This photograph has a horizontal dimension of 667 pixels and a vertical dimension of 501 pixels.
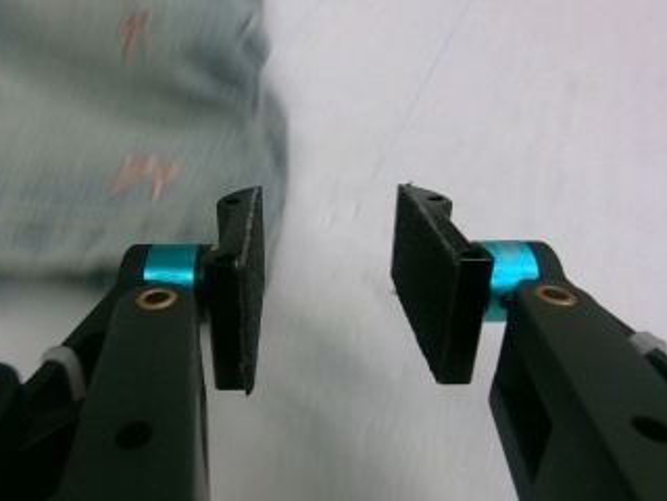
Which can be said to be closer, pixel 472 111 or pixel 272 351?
pixel 272 351

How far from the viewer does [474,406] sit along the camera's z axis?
12.9 cm

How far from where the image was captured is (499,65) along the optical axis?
0.735 feet

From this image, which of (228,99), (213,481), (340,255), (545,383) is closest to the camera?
(545,383)

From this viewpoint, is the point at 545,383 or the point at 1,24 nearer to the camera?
the point at 545,383

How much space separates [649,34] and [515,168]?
141mm

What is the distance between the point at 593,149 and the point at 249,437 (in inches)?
6.90

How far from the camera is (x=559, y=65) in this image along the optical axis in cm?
22.8

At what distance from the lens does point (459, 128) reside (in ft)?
0.640

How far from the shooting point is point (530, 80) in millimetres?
220

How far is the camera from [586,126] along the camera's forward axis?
20.4 cm

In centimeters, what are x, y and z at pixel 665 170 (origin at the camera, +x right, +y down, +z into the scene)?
(13.2, -3.2, 19.2)

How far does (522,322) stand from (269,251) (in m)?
0.091

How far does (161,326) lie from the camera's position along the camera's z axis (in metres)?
0.064

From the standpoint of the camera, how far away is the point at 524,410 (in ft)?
0.248

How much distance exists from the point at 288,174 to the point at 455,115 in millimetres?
80

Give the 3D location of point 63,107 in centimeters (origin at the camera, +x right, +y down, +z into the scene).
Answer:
(-11.4, -6.0, 18.1)

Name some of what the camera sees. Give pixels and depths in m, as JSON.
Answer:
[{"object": "denim", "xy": [48, 147], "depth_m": 0.167}]
